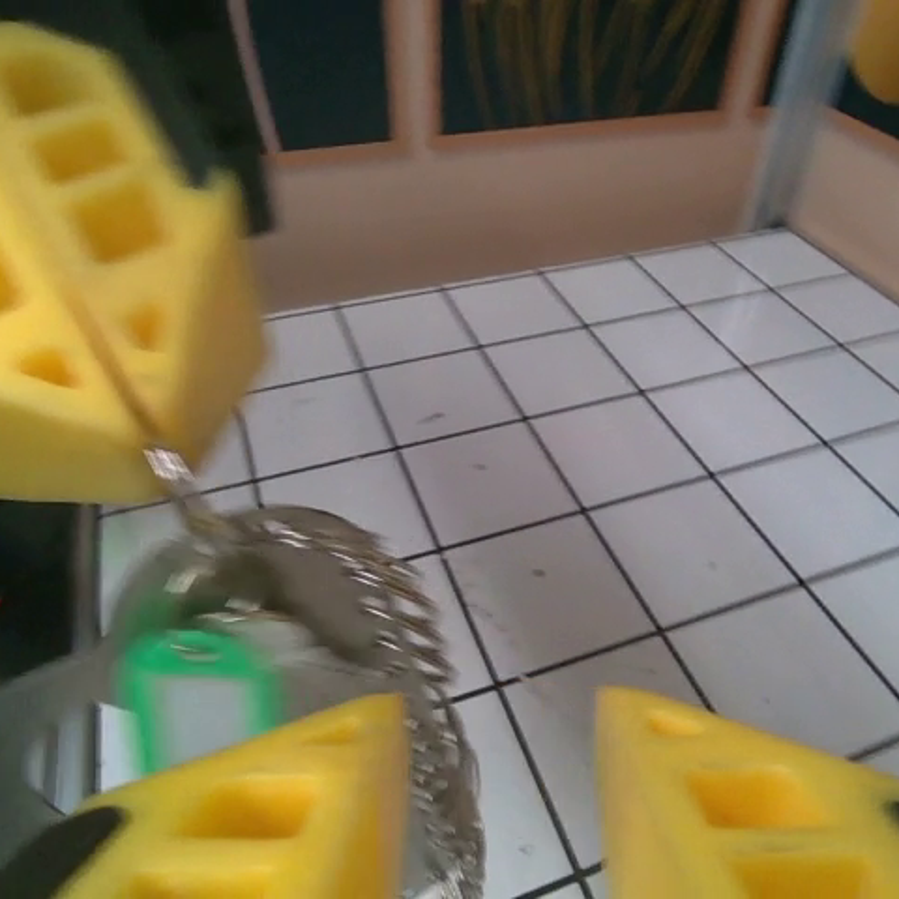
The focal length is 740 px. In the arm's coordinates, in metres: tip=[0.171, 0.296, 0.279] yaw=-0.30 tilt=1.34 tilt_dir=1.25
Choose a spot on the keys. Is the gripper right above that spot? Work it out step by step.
Keys: pixel (195, 648)
Spot straight below the gripper: below the image
Gap right in the image ≈ -0.043 m
Gap up in the image ≈ 0.013 m
Image right, in the arm's axes = (cos(yaw), sin(yaw)) = (cos(-0.30), sin(-0.30)) = (0.955, -0.296)
Image up, in the arm's axes = (-sin(yaw), cos(yaw)) = (0.296, 0.955)
Move = gap right * image right + gap up * image up = -0.043 * (0.955, -0.296) + 0.013 * (0.296, 0.955) = (-0.037, 0.025) m
New position = tip + move = (0.171, 0.296) + (-0.037, 0.025) = (0.134, 0.321) m
Length of the move = sqrt((-0.037)^2 + 0.025^2) = 0.045 m
Lined up (within 0.02 m)? 0.045 >= 0.02, so no
